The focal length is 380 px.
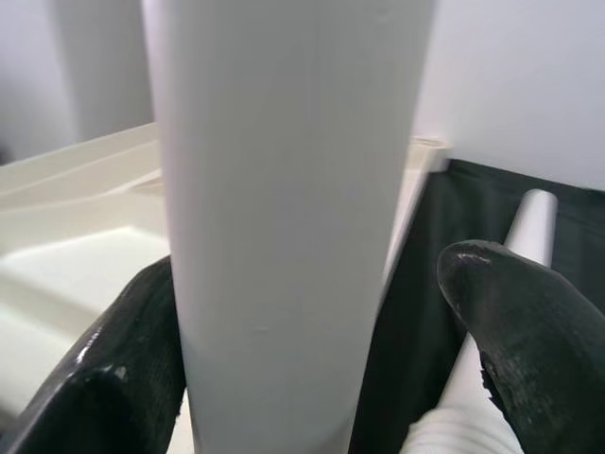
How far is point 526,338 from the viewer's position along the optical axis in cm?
6.5

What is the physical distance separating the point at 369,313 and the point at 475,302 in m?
0.027

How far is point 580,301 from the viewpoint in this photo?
64 millimetres

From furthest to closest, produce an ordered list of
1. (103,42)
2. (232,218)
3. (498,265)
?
(103,42), (498,265), (232,218)

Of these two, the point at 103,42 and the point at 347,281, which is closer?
the point at 347,281

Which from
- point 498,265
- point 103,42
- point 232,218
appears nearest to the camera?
point 232,218

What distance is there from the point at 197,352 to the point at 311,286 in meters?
0.025

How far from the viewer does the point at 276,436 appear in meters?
0.071

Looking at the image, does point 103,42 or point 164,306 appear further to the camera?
point 103,42

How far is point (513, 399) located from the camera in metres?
0.068

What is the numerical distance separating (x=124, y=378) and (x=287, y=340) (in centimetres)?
2.5

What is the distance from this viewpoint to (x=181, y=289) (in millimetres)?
64

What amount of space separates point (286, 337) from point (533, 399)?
0.043 metres

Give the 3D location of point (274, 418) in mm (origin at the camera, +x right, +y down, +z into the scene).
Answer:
(-5, 35, 69)

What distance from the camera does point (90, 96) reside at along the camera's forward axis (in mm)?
835

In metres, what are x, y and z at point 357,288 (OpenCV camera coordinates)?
(0.009, 0.011, 0.063)

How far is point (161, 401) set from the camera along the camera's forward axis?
0.210 ft

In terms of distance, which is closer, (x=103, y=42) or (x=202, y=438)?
(x=202, y=438)

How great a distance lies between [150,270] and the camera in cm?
7.4

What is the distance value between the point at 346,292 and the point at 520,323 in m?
0.032

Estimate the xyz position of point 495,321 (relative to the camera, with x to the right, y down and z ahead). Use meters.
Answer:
(0.037, 0.019, 0.073)

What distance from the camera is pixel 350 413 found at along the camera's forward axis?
81 mm
